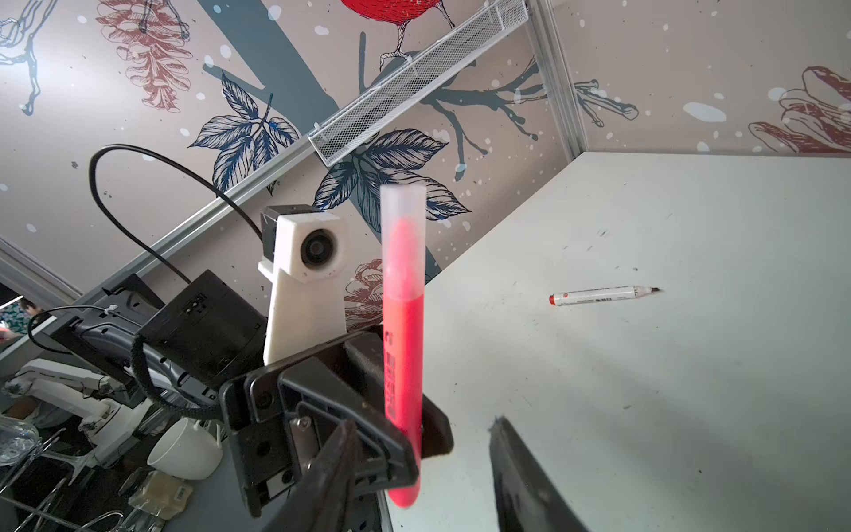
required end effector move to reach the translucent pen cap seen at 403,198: 0.5cm to the left; 6.1cm up; 3.2cm forward
